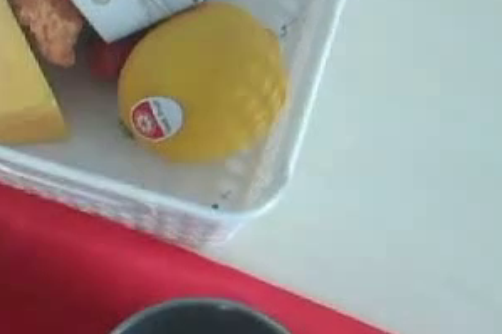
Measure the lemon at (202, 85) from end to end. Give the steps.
Real span ≈ 6.3 cm
Edges: (123, 122), (280, 50)
Span in pixels = √((280 - 123)² + (122 - 50)²) = 173 px
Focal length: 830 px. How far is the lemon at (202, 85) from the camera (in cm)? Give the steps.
Distance = focal length × real span / span in pixels = 830 × 6.3 / 173 = 30.2 cm
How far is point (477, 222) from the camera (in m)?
0.35
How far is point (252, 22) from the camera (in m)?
0.31
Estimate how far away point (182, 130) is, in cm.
30.3
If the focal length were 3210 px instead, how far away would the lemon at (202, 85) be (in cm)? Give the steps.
Distance = focal length × real span / span in pixels = 3210 × 6.3 / 173 = 116.9 cm
